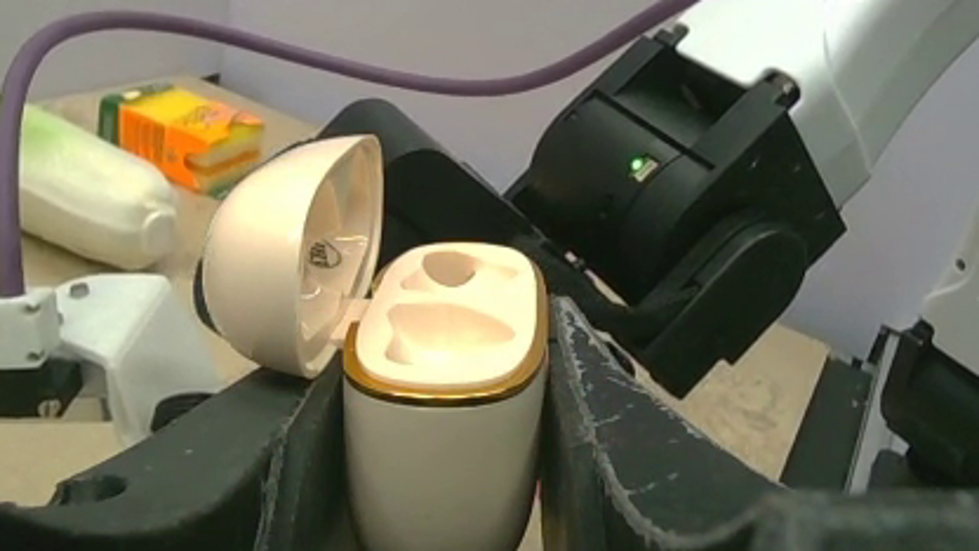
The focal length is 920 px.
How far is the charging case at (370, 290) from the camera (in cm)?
10.6
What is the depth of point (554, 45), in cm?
83.7
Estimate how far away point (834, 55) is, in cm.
25.0
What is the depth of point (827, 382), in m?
0.685
